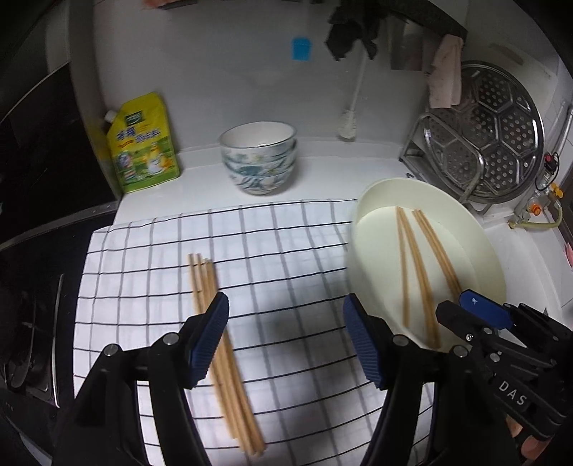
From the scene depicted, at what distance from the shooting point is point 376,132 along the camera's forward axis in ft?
1.444

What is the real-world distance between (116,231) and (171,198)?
11.5cm

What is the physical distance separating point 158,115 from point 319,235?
0.344 m

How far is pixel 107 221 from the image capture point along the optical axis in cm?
30.2

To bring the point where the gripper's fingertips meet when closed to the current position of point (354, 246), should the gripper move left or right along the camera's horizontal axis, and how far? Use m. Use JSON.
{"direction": "right", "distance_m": 0.071}

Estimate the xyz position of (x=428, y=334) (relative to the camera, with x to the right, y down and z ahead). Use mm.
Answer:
(179, 118, 216)

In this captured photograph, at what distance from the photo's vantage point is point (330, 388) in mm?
199

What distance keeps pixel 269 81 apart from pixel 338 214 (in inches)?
10.34

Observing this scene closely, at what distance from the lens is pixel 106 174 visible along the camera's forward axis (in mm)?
274

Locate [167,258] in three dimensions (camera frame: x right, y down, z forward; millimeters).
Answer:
(-163, 25, 271)

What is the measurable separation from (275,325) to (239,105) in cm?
35.8

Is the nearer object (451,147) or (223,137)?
(223,137)

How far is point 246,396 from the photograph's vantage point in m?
0.187

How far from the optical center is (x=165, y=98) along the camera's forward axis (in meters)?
0.278

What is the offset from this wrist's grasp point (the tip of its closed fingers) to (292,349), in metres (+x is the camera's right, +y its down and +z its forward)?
(0.007, 0.087, 0.094)

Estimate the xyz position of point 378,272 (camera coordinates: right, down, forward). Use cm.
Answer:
(12.0, 4.2, 26.6)

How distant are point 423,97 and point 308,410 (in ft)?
2.067

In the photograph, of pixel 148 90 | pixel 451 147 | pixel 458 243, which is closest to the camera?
pixel 148 90

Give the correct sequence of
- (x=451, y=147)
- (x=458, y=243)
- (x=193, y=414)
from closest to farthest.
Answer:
(x=193, y=414), (x=458, y=243), (x=451, y=147)

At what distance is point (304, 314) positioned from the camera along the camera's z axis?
0.250 meters

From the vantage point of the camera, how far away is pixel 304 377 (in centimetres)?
20.6

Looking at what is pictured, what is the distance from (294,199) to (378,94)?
0.299 m

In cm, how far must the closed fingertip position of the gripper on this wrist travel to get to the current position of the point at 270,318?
12.7

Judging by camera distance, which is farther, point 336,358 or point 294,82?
point 294,82

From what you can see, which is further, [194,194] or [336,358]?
[194,194]

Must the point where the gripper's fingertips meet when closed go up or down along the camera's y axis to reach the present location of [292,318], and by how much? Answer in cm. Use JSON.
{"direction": "down", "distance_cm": 5.7}

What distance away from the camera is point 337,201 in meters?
0.342
